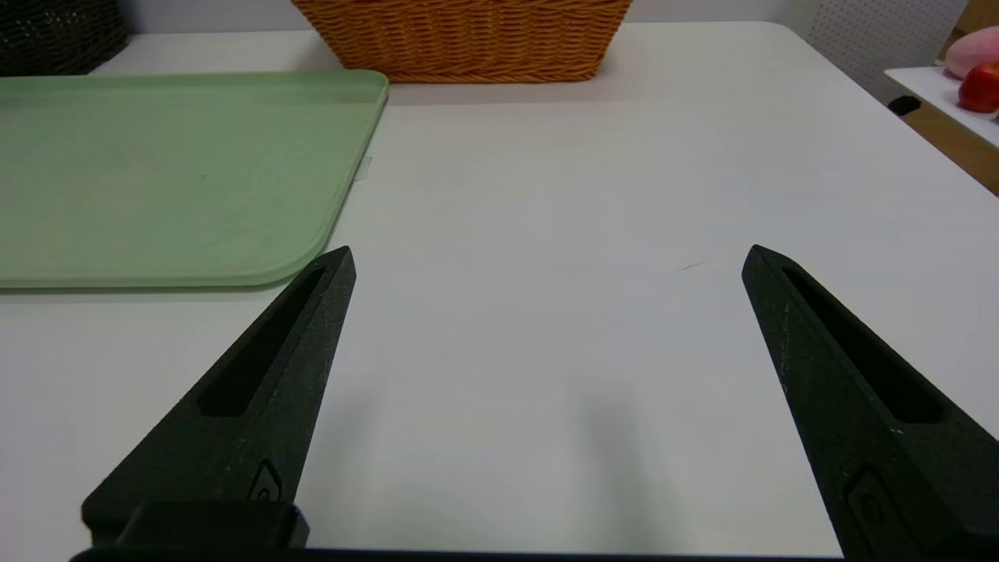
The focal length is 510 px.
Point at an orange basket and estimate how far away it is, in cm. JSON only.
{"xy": [417, 40], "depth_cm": 41.1}
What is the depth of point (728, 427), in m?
0.195
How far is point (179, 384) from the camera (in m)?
0.217
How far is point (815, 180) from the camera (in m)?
0.324
